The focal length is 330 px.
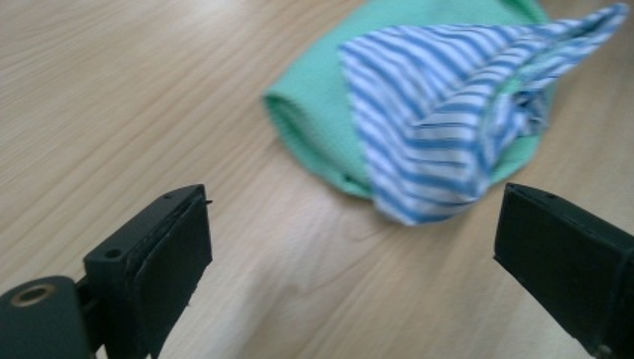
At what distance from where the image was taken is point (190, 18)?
0.208 m

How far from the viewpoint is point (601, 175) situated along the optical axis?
0.167 meters

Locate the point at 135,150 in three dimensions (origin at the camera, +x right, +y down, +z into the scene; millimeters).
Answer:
(-95, -15, 169)

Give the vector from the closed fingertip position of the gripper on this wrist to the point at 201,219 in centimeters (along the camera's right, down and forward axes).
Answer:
(-4.1, 0.3, -2.5)

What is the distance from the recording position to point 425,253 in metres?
0.149

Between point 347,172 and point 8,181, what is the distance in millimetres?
169

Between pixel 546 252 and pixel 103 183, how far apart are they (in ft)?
0.600

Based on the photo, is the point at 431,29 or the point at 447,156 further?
the point at 431,29

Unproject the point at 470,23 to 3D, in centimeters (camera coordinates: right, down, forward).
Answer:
(8.7, -8.9, 18.4)

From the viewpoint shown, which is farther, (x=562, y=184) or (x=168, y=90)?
(x=168, y=90)

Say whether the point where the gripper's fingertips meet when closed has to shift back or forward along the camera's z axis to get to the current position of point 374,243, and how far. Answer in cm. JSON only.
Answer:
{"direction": "forward", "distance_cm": 3.7}

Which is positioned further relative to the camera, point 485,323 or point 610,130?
point 610,130

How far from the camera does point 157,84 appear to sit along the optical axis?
7.34 inches

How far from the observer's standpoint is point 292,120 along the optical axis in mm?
153

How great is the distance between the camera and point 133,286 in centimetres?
6.0

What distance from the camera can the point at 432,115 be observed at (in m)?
0.146

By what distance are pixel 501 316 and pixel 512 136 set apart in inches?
3.25

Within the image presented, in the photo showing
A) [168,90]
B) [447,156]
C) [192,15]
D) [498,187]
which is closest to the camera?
[447,156]

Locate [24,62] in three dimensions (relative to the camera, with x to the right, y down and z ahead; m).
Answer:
(-0.174, -0.070, 0.192)

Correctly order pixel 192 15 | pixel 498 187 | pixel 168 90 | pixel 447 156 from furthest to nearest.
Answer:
pixel 192 15 → pixel 168 90 → pixel 498 187 → pixel 447 156

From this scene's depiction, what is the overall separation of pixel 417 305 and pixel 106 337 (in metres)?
0.117

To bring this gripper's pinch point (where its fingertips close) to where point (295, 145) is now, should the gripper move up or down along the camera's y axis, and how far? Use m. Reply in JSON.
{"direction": "up", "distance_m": 0.024}

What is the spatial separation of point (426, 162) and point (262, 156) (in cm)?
8.1

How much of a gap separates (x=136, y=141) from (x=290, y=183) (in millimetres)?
86

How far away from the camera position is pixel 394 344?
13.3 centimetres

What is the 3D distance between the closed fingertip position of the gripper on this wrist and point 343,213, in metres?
0.044

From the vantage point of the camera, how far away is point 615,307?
0.062 m
